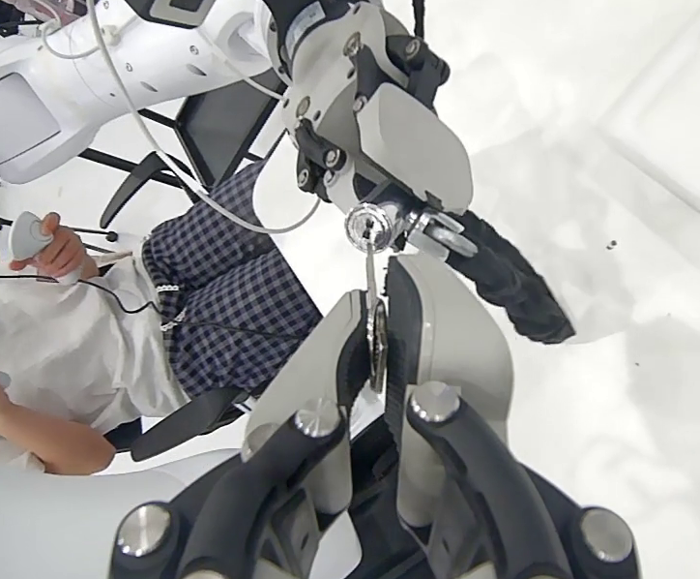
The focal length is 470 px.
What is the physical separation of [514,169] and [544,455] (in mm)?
281

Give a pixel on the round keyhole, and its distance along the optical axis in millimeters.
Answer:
(368,224), 161 millimeters

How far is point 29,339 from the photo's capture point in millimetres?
769

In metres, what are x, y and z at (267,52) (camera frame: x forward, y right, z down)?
(0.282, -0.052, -0.144)

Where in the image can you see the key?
(373, 275)

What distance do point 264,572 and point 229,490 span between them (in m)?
0.014

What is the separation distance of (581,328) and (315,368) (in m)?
0.369

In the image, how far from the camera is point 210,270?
891mm

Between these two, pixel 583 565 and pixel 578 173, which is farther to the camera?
pixel 578 173

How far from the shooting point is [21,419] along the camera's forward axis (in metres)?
0.700

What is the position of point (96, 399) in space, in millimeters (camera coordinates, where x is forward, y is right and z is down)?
(829, -443, 190)

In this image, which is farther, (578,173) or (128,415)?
(128,415)

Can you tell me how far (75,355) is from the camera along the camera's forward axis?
0.795 m

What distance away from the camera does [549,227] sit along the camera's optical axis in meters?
0.430

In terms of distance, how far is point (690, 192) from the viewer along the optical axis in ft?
1.052

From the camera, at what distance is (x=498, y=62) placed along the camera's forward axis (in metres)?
0.483

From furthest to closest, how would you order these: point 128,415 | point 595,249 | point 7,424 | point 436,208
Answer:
point 128,415 → point 7,424 → point 595,249 → point 436,208

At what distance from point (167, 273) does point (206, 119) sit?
18.92 inches

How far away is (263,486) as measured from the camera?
74mm

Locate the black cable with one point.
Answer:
[511, 275]
